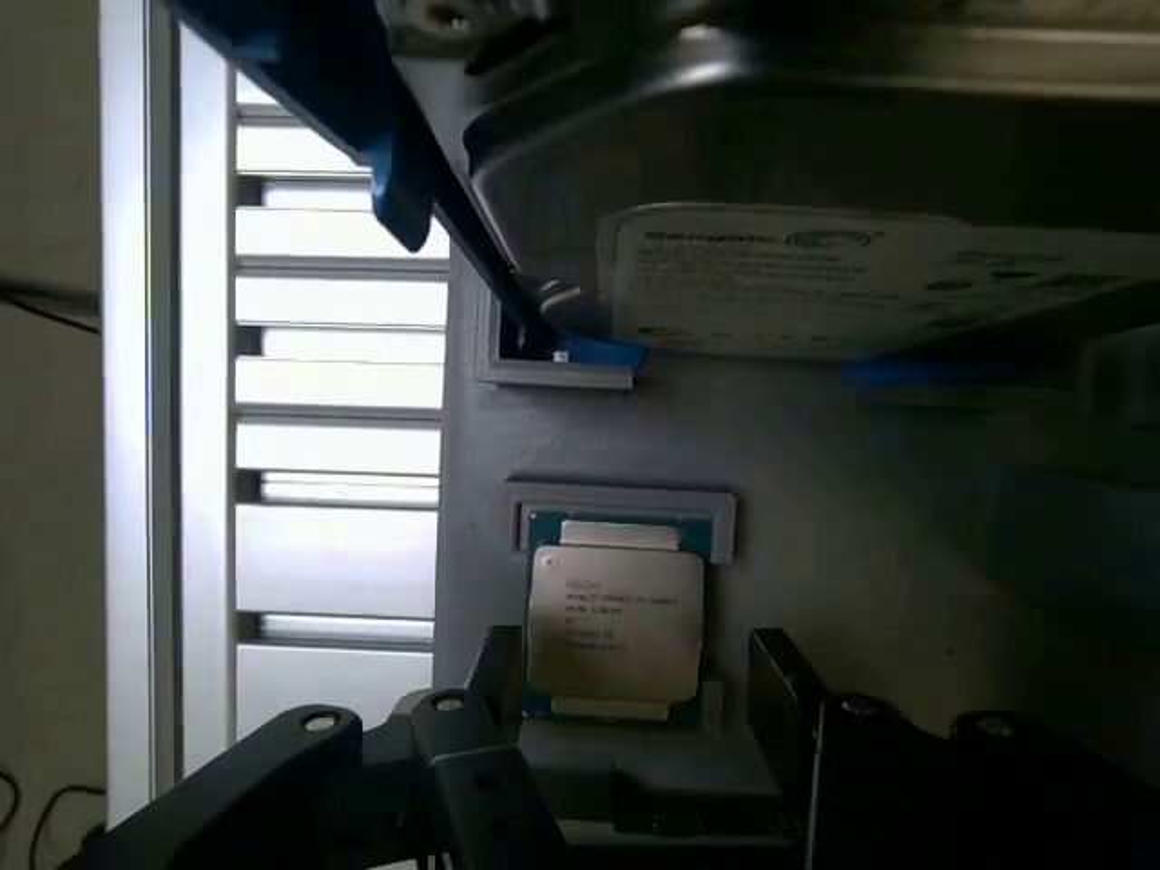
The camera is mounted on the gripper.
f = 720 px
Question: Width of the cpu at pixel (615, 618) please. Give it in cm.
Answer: 4.3 cm

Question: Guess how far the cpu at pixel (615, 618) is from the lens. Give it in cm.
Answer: 17.3 cm

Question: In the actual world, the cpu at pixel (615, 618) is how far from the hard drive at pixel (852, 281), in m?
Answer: 0.110 m

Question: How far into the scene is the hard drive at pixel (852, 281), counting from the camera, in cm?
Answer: 8.6 cm

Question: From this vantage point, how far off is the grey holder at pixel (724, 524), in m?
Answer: 0.174 m

